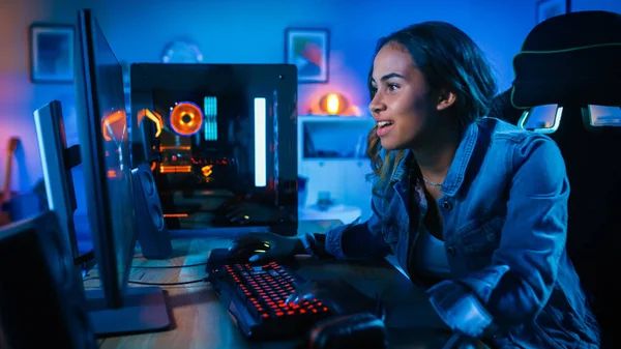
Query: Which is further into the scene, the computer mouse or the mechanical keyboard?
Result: The computer mouse.
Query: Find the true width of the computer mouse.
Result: 6 centimetres.
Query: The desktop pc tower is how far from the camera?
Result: 205 centimetres.
